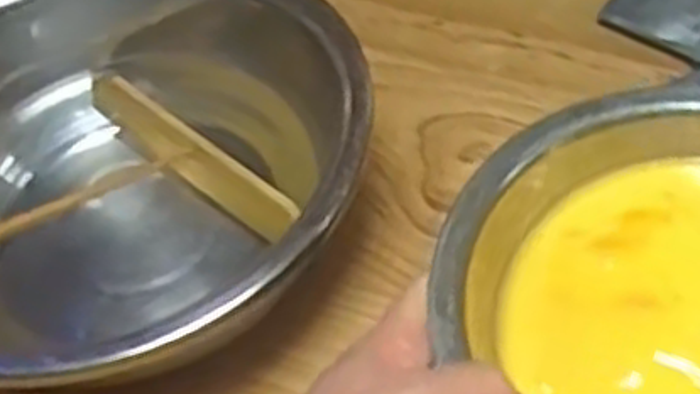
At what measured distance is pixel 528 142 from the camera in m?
0.43

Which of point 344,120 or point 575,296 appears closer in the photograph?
point 575,296

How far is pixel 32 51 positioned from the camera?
0.68m

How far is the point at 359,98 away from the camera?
594 mm

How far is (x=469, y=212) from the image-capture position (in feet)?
1.37

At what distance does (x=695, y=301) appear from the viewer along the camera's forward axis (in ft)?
1.32

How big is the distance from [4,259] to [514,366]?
34.1 centimetres

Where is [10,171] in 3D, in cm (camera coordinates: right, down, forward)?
(-19.2, -1.6, 69.3)

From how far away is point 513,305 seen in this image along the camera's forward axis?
1.347 ft

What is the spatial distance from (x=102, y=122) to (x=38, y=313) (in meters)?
0.14

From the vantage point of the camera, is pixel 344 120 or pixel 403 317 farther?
pixel 344 120

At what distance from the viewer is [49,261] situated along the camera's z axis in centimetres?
65.2

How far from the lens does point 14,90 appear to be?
0.68 meters

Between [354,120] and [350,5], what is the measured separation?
18.2cm

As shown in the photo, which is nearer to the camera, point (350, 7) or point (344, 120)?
point (344, 120)

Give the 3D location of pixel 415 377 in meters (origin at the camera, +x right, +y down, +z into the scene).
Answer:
(0.020, 0.053, 0.340)

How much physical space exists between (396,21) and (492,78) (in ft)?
0.25

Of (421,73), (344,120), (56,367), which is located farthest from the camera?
(421,73)

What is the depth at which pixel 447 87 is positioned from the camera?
0.71 m

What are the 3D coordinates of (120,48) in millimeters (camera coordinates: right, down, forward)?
(-145, -96, 752)

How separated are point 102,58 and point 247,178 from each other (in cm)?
13.9

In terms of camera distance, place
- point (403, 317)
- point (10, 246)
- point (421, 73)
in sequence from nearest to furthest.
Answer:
point (403, 317) < point (10, 246) < point (421, 73)

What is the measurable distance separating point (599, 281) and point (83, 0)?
0.39m
